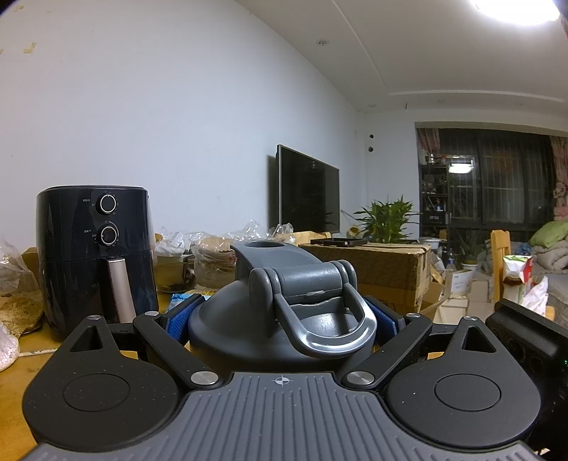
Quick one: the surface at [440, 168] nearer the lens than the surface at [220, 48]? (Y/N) N
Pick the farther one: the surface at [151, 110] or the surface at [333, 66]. surface at [333, 66]
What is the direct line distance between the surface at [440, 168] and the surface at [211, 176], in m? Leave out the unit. 3.12
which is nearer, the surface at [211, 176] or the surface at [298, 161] surface at [211, 176]
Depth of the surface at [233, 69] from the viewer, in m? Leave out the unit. 1.26
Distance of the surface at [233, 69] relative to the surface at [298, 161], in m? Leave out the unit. 0.74
